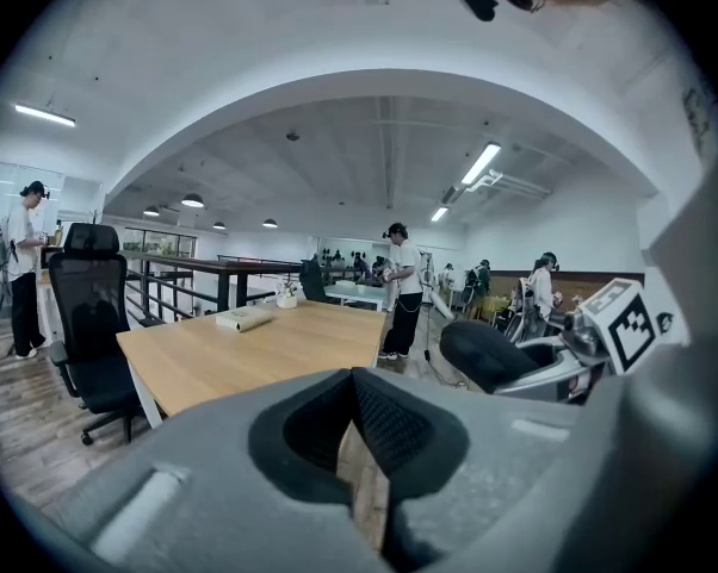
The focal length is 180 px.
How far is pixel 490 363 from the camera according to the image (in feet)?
0.496

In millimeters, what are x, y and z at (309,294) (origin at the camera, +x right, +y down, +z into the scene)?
(-452, 78, 1602)

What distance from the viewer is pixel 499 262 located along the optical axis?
403.9 cm

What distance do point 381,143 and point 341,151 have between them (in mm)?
940

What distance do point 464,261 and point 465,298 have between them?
2092 mm

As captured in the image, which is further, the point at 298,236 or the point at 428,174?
the point at 298,236

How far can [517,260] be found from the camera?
11.348 ft

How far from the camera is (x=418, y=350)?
2596 mm

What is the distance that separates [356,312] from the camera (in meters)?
1.214

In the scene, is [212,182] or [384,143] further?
[212,182]

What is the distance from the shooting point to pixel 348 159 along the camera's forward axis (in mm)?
3560

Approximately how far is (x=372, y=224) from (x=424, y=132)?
3.166 metres

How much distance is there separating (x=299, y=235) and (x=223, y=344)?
5.365 meters

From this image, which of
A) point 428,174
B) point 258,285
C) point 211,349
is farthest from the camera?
point 258,285

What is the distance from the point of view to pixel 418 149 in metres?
2.863

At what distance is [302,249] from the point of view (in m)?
5.337

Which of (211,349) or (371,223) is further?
(371,223)

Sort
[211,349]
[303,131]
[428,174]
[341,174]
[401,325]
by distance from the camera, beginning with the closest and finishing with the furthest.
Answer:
[211,349] < [401,325] < [303,131] < [428,174] < [341,174]

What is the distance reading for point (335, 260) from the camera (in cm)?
537.3

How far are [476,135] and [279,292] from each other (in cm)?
363.5

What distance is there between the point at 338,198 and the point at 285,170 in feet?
6.106

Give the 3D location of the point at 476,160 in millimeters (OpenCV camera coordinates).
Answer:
(1792, -1892, 2092)

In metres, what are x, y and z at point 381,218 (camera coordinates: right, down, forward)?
(0.704, -2.142, 5.413)
